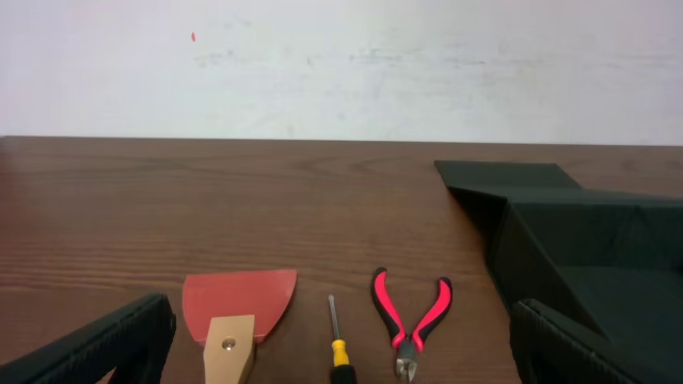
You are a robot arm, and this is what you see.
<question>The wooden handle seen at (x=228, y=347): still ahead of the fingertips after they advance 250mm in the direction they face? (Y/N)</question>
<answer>N</answer>
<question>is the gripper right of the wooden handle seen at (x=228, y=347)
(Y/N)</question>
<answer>Y</answer>
